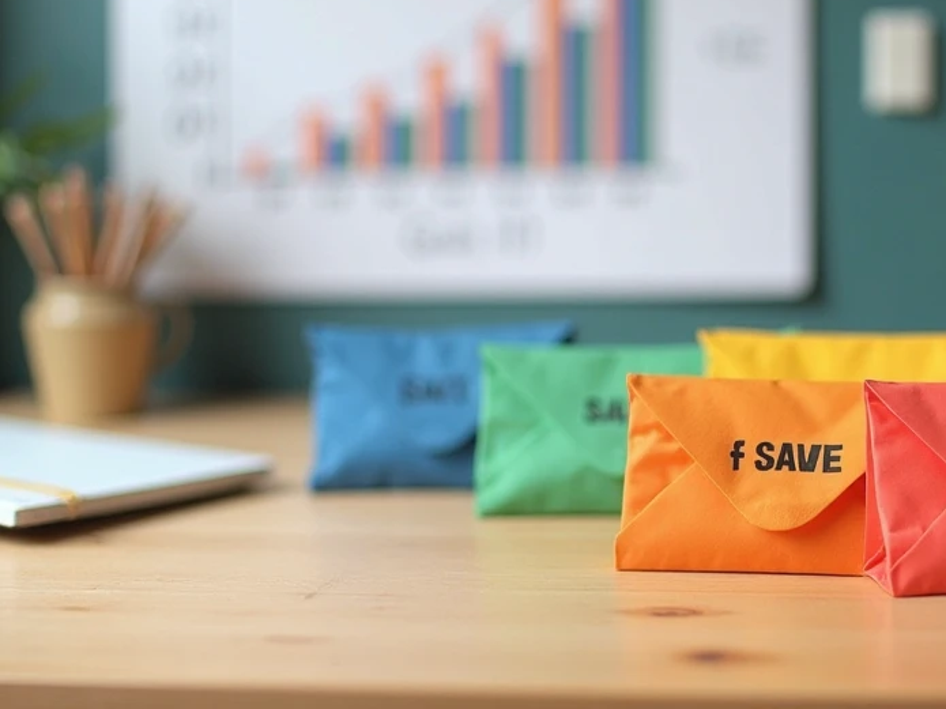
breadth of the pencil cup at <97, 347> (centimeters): 9
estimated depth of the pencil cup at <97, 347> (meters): 1.13
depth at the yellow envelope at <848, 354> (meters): 0.85
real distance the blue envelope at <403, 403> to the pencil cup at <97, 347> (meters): 0.28
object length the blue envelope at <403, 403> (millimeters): 131
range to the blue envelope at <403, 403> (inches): 37
